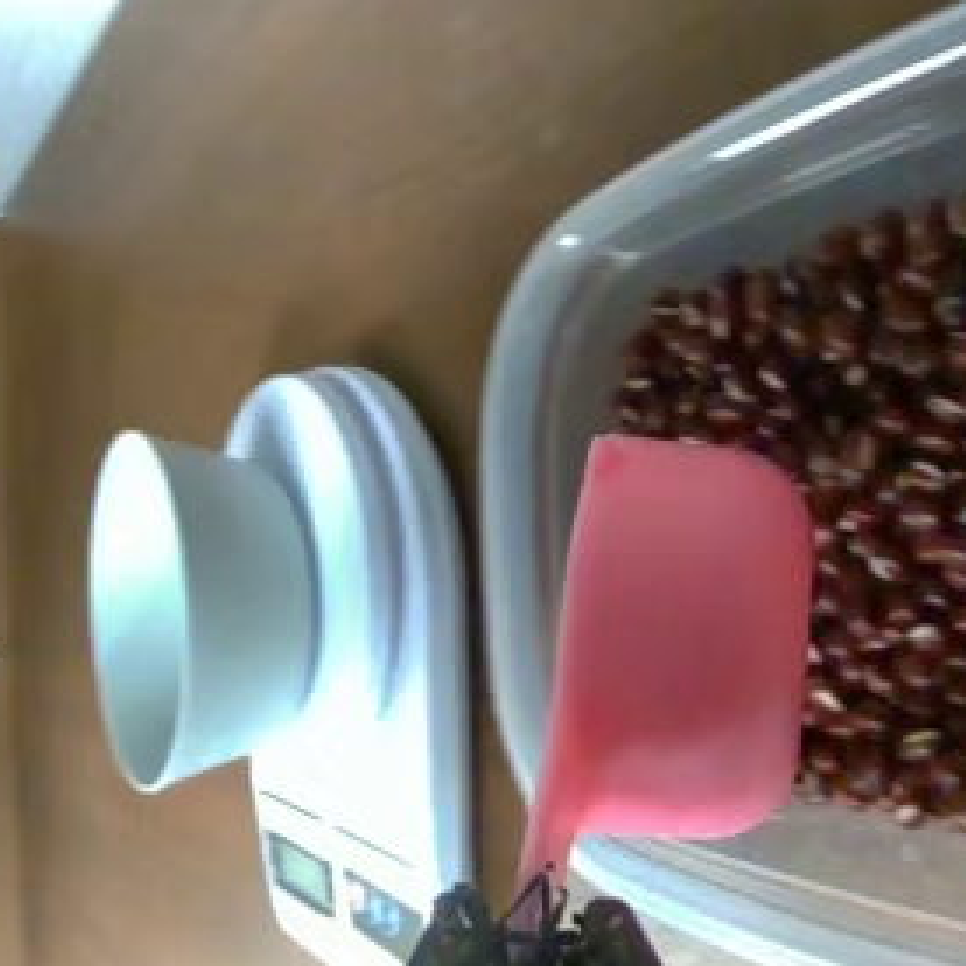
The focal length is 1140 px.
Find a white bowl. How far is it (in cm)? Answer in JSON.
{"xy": [197, 561], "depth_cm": 33.9}
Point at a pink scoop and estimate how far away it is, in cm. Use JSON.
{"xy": [673, 750], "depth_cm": 11.2}
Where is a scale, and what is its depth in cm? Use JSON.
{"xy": [362, 782], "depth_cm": 38.3}
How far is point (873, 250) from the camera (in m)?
0.17
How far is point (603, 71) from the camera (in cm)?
30.7
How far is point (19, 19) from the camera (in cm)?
73.7
